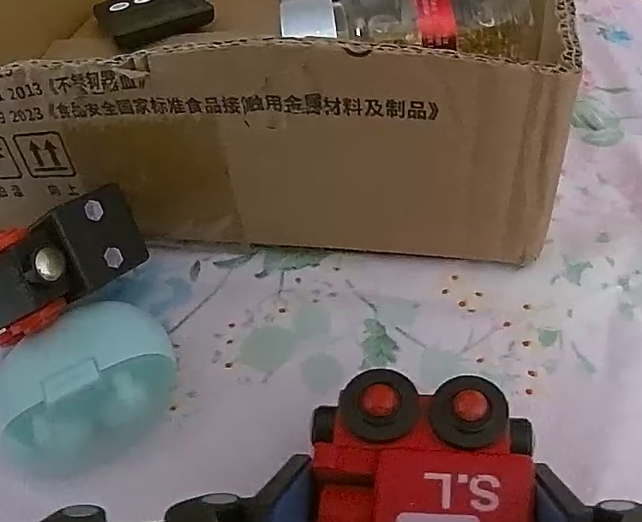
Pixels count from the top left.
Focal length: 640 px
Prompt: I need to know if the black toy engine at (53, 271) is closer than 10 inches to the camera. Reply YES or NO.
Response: YES

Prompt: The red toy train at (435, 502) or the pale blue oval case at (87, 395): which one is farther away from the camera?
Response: The pale blue oval case

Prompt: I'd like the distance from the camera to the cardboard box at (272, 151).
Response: Approximately 7.1 inches

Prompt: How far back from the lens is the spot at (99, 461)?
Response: Approximately 6.6 inches

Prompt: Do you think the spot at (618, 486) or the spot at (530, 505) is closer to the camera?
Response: The spot at (530, 505)

